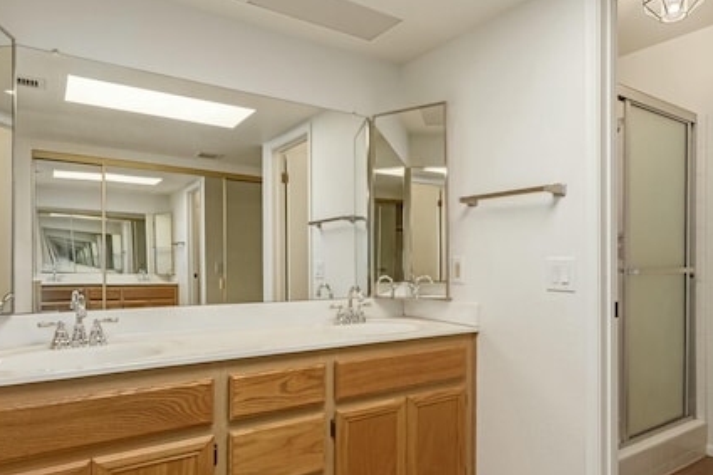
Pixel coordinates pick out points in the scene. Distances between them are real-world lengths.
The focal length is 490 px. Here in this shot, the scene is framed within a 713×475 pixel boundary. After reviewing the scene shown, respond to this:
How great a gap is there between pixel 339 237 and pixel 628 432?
186 cm

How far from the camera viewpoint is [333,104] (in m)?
2.69

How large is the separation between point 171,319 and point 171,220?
1.41 ft

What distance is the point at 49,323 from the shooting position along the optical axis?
6.45 ft

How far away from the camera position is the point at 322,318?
257cm

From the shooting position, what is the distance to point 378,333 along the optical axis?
2237 mm

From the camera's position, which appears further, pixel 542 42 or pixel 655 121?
pixel 655 121

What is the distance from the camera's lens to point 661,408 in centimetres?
263

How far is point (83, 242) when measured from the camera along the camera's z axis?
2.06 meters

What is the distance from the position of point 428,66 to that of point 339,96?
0.51 m

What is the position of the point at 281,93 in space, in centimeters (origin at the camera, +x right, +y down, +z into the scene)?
(-36, -71, 253)

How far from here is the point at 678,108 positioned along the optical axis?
2.74 metres

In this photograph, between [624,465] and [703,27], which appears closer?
[624,465]

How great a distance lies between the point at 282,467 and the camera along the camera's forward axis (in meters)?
1.80

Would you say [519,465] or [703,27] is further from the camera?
[703,27]

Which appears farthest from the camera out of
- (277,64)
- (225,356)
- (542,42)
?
(277,64)

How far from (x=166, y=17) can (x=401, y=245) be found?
150 centimetres

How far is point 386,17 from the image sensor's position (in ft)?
7.67

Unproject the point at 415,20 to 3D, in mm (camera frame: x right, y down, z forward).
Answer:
(286, -1017, 2358)

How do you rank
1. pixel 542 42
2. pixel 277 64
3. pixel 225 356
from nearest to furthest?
1. pixel 225 356
2. pixel 542 42
3. pixel 277 64

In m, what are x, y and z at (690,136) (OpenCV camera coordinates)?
(2.03, -0.61, 2.83)

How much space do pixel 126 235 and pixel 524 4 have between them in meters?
1.96

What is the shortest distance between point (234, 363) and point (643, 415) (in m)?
2.22
